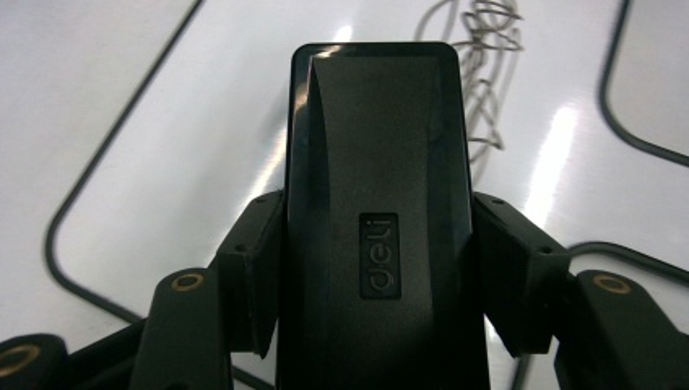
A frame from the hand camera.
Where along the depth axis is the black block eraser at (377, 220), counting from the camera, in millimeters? It's 80 mm away.
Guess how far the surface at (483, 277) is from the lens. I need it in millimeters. Somewhere near 78 mm.
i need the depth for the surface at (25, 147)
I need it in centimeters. Maybe 13.7 cm.
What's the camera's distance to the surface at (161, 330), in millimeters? About 50 mm.
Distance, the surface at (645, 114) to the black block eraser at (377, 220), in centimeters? Around 11.8 cm.
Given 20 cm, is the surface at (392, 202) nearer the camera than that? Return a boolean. true
